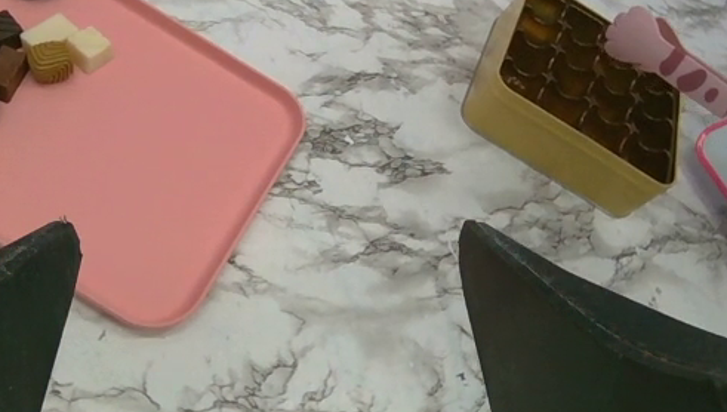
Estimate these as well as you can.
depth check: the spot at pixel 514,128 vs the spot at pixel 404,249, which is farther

the spot at pixel 514,128

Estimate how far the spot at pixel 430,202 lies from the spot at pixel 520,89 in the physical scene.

13.8 cm

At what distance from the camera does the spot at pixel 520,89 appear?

57.0 cm

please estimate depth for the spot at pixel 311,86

52.8 cm

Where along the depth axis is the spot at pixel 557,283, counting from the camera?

10.7 cm

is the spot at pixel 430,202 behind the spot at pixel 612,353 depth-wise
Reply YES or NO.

YES

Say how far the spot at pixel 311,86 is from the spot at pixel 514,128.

17.9 cm

